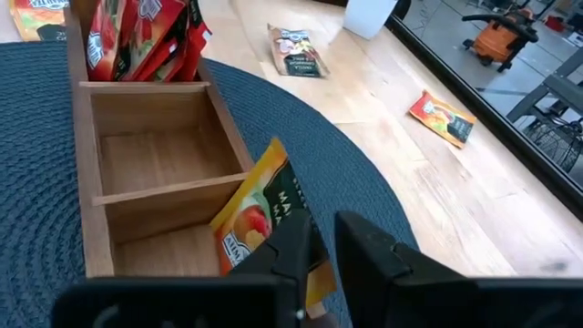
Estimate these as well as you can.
Q1. How far to the left or right of where the gripper is pointing is the orange sachet at pixel 264,214?
A1. I'd say 2.3cm to the left.

